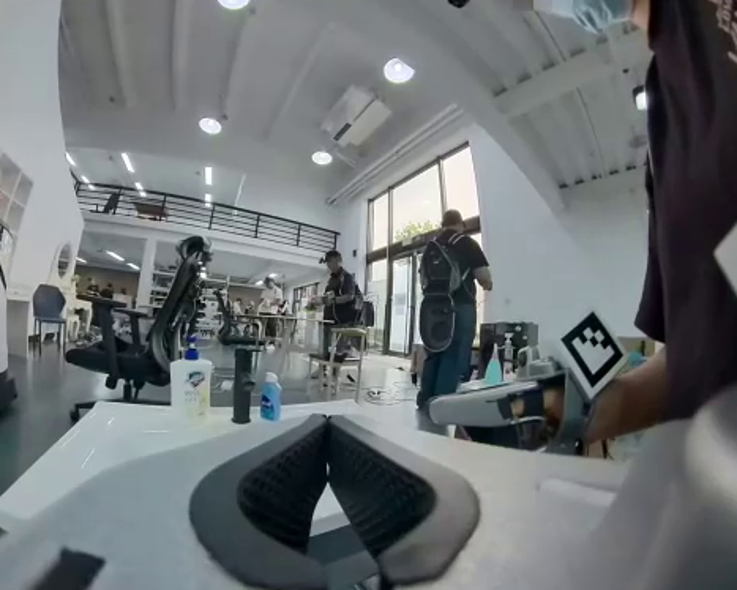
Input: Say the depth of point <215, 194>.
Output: I'd say 6171 mm.
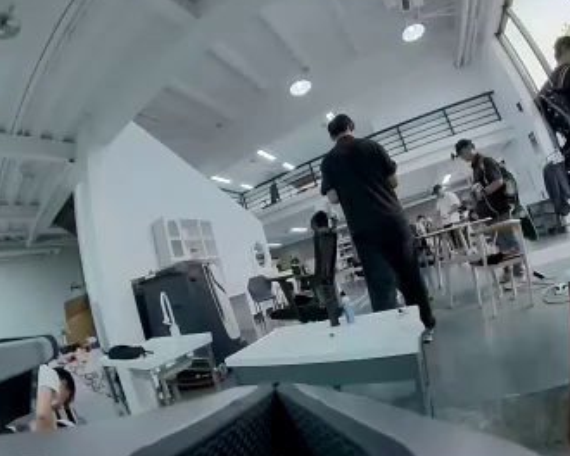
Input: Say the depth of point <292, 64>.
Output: I'd say 6466 mm.
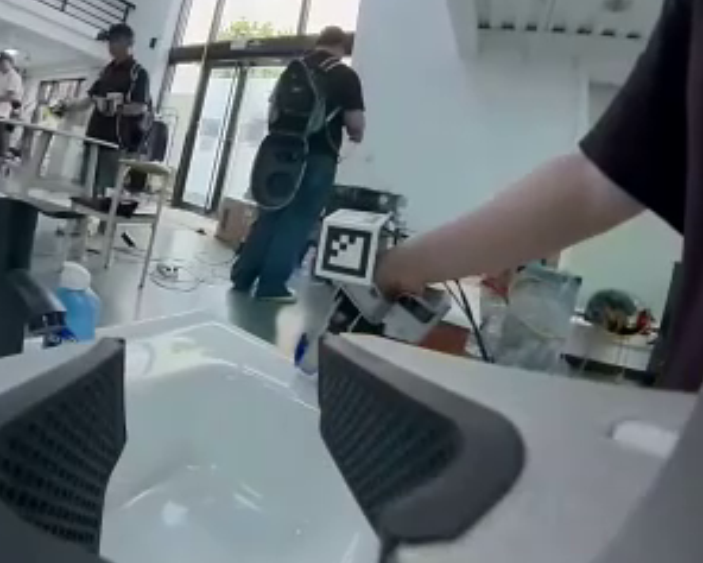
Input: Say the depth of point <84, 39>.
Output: I'd say 3736 mm.
